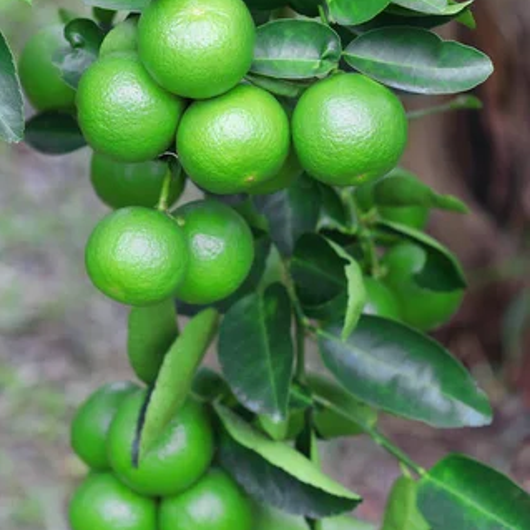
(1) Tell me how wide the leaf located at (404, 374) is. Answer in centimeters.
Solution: Approximately 3.7 cm.
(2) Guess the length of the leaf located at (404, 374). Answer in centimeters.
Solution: It comes to about 8.4 cm.
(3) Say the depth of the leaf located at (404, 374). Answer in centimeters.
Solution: The leaf located at (404, 374) sits about 72.6 cm away.
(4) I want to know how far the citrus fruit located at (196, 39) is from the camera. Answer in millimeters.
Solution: Somewhere near 600 mm.
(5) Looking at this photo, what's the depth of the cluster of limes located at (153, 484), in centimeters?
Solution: Looks like 73.5 cm.
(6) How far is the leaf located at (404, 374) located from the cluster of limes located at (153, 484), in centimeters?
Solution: About 12.3 cm apart.
